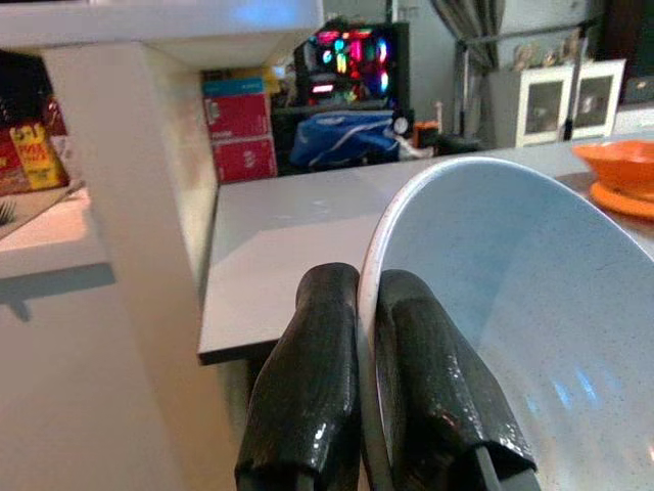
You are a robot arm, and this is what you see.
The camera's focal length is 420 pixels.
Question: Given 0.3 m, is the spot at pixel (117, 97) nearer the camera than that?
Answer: No

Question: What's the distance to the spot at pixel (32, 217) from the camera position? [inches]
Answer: Approximately 22.5 in

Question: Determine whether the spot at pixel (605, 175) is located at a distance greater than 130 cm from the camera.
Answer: No

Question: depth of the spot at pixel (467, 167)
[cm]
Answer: Approximately 12.7 cm

